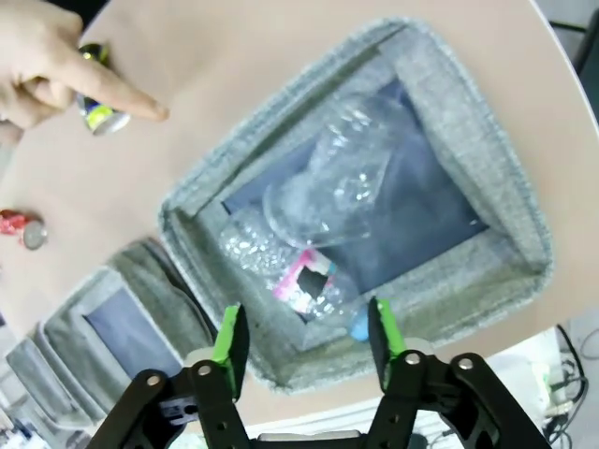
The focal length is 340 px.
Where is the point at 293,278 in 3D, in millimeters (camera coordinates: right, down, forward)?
(-3, 39, 299)

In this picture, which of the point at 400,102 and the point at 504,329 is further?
the point at 504,329

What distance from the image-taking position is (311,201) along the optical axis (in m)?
0.29

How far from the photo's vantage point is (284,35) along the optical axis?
0.28 metres

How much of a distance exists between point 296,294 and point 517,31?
31.6 cm

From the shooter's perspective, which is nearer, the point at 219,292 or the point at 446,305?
the point at 446,305

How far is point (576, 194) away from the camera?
9.71 inches

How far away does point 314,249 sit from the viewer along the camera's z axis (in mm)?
303

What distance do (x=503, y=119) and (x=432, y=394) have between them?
10.21 inches

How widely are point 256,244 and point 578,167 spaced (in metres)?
0.32

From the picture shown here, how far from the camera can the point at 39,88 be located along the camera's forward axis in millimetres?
173

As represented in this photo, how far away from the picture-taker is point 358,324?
1.021ft

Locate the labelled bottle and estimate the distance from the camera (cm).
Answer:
[295,275], 29.8 cm

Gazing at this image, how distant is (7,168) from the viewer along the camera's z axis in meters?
0.47

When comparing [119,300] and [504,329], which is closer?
[504,329]

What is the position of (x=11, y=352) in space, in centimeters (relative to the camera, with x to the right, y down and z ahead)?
(-68.6, 28.7, 58.0)

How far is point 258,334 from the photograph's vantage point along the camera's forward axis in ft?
1.15

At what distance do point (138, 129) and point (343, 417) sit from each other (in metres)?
0.60

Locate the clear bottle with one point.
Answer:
(346, 179)
